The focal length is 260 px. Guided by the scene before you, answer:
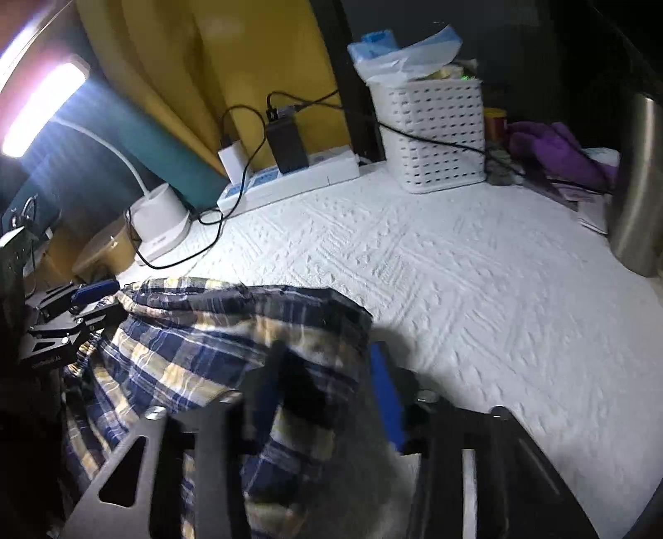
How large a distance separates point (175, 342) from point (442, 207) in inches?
9.26

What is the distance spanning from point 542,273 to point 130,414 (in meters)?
0.289

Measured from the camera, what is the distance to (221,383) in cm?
11.3

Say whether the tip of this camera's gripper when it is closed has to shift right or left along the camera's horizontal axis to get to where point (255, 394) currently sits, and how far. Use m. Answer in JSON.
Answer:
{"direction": "left", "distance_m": 0.026}

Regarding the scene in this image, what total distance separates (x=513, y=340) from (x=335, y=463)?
0.118 metres

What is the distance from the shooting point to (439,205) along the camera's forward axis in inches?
8.35

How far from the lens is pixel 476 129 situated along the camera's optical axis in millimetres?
178

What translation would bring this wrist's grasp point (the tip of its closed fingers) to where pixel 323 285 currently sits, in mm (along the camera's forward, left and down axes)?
(59, 6, -36)

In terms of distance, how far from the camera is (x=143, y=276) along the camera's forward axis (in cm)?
28.6

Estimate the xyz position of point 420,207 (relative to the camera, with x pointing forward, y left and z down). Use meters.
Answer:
(0.218, -0.084, -0.071)

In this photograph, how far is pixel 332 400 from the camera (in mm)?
105

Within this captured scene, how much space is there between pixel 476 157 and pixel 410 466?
0.848 ft

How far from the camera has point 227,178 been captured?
1.095ft

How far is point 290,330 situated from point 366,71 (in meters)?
0.224

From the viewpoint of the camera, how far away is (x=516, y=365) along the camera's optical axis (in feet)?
0.351

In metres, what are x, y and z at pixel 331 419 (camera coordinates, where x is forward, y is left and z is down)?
(0.103, -0.001, 0.061)

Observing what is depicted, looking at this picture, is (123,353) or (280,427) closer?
(280,427)

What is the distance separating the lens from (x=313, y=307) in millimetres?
116

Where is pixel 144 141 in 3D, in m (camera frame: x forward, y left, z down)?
(0.224, 0.235, -0.182)

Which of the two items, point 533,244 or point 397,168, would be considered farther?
point 397,168

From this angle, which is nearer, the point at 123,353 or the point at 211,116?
the point at 123,353

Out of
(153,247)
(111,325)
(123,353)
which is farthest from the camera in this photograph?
(153,247)

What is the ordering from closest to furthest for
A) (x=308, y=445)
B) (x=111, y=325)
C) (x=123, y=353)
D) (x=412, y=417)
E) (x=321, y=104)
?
(x=412, y=417), (x=308, y=445), (x=123, y=353), (x=111, y=325), (x=321, y=104)

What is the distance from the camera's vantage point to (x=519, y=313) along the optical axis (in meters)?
0.125

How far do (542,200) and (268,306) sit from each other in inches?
10.41

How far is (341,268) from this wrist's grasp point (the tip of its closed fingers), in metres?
0.082

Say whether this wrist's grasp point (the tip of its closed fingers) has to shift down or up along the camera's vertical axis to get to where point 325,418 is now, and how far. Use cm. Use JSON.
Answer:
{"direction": "down", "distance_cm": 2.3}
